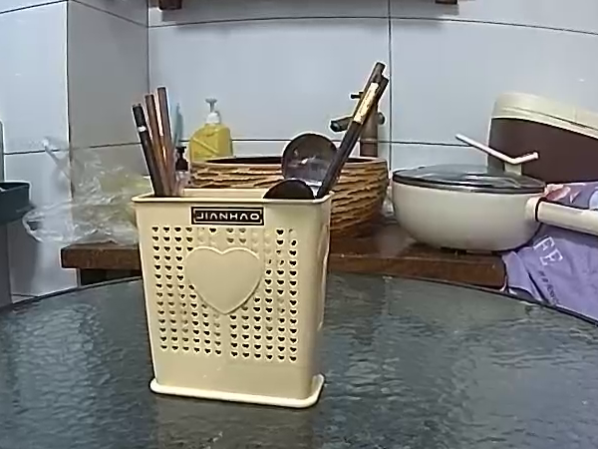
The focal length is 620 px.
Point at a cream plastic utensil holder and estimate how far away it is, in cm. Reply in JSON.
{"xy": [235, 266], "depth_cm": 43.8}
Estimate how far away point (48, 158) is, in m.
1.14
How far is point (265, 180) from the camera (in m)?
1.02
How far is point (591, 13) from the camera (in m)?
1.16
